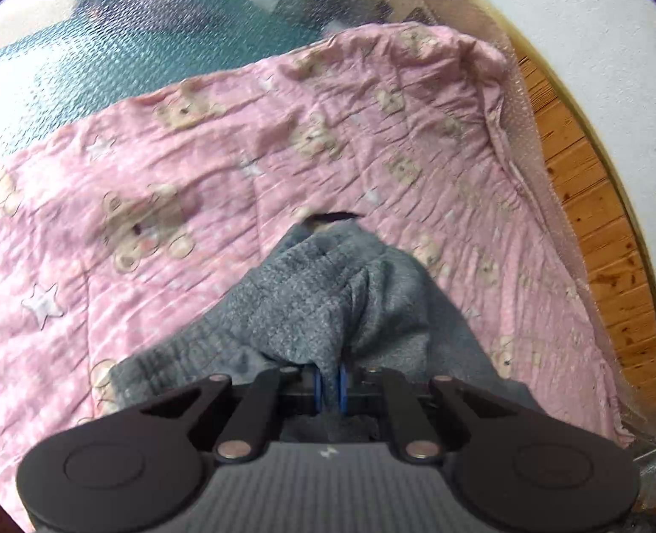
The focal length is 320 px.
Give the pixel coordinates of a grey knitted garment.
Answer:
(322, 299)

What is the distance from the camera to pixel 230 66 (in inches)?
11.59

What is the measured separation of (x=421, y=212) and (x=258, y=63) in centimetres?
25.7

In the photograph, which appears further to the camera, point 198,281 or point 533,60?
point 533,60

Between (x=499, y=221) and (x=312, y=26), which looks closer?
(x=312, y=26)

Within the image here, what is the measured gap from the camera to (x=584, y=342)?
54.8 centimetres

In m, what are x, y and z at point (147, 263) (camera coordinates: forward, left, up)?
(0.179, 0.114, 0.003)

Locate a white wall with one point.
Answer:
[604, 44]

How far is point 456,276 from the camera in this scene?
338mm

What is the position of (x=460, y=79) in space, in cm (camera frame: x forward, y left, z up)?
(42.5, -21.5, 31.1)

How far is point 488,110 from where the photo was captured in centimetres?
45.9

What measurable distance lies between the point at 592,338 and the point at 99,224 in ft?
3.030

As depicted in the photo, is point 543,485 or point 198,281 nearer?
point 543,485

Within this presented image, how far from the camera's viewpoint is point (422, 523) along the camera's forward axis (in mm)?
38

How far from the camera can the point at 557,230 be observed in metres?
0.526

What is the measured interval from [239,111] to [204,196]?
0.363 ft

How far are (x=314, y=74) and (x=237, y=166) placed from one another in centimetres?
20.1

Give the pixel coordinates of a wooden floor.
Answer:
[604, 232]

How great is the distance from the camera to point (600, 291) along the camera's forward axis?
1.768 feet

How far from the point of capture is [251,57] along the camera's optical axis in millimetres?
312
